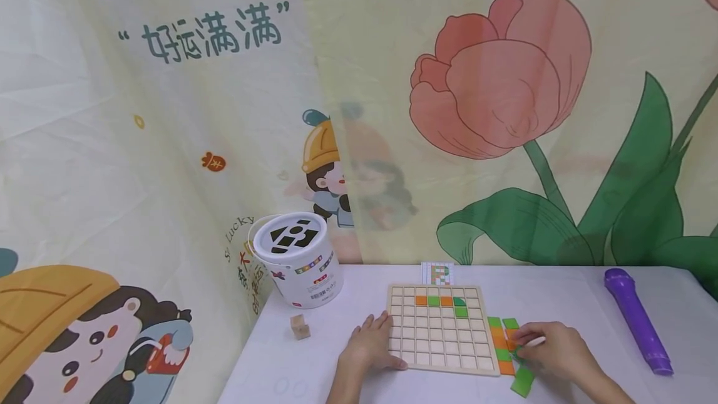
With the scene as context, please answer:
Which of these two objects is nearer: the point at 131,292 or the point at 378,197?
the point at 131,292

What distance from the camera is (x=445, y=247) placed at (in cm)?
77.4

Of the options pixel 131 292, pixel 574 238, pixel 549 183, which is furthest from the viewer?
pixel 574 238

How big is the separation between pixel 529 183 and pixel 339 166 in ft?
1.346

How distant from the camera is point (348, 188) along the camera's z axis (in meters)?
0.705

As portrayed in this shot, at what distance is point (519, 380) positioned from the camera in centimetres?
54.6

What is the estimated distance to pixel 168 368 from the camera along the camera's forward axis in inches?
19.99

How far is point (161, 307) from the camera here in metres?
0.505

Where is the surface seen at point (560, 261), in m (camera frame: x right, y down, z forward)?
(0.515, 0.168, 0.769)

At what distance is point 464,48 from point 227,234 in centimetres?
70.4

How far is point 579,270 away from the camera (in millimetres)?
732

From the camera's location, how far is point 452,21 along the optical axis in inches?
18.33

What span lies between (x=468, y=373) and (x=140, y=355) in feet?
1.895

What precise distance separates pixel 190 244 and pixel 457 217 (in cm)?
59.0

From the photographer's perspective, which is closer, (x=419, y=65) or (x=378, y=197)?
(x=419, y=65)

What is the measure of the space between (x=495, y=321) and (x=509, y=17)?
634 mm

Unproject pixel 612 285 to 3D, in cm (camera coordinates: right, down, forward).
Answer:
(55.2, 20.2, 65.8)

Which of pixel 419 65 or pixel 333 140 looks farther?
pixel 333 140

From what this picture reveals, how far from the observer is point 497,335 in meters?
0.621

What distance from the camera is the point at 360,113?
581 millimetres

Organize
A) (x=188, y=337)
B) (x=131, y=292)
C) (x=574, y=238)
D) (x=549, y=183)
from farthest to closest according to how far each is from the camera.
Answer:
(x=574, y=238), (x=549, y=183), (x=188, y=337), (x=131, y=292)

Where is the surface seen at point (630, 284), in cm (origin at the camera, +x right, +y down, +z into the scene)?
(57.2, 19.4, 63.9)

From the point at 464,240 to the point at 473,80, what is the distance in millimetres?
420
